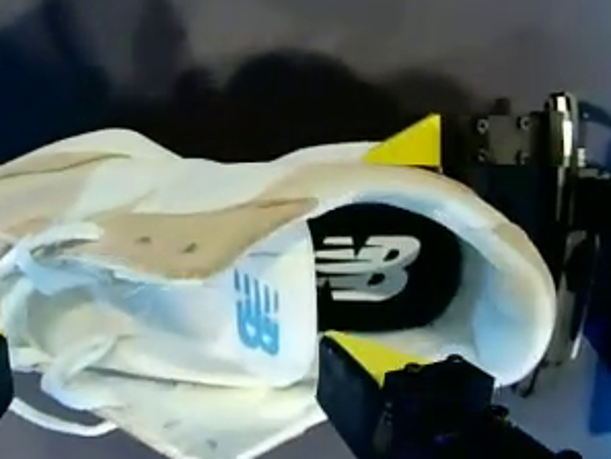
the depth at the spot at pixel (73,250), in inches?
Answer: 4.4in.
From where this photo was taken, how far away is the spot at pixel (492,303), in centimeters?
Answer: Looks like 14.1cm.
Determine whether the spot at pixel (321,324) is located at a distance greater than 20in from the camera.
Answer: no
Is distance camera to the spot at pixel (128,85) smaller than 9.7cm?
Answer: no
